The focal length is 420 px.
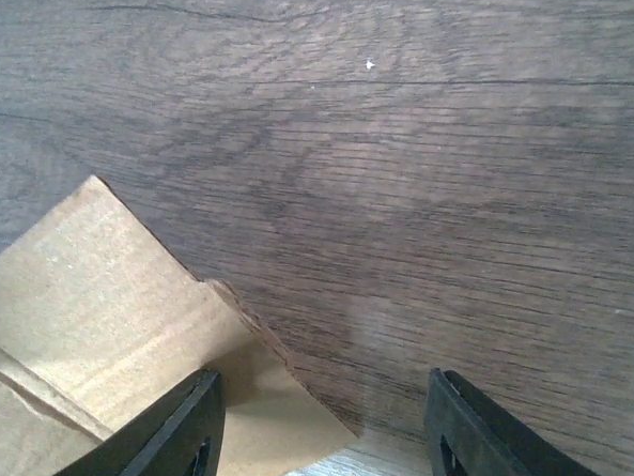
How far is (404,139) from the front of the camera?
10.9 centimetres

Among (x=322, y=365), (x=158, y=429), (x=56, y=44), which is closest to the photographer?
(x=158, y=429)

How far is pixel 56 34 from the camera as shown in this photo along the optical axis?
0.16 m

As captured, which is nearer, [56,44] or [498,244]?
[498,244]

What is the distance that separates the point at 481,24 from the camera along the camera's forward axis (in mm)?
104

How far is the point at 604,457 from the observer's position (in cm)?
8.6

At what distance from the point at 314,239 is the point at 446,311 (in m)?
0.04

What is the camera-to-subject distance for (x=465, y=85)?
104mm

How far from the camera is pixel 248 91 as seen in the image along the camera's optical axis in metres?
0.13

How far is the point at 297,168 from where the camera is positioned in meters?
0.12

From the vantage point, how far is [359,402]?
106 mm

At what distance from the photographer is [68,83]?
0.16 m

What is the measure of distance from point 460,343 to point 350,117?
0.07 m

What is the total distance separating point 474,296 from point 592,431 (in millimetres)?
37

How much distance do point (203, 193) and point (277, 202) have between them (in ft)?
0.09

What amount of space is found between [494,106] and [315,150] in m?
0.05

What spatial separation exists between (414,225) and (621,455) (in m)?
0.07

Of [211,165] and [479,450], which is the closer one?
[479,450]

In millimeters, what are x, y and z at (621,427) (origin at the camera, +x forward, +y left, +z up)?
(86, -64, -40)

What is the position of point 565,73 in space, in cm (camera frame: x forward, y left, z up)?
(9.6, -5.8, 3.8)

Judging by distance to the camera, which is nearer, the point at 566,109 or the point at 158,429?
the point at 158,429

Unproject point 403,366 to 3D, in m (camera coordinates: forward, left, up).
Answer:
(0.103, -0.022, -0.032)

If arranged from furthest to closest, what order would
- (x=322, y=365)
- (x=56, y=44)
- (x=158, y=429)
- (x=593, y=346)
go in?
(x=56, y=44) > (x=322, y=365) > (x=593, y=346) > (x=158, y=429)
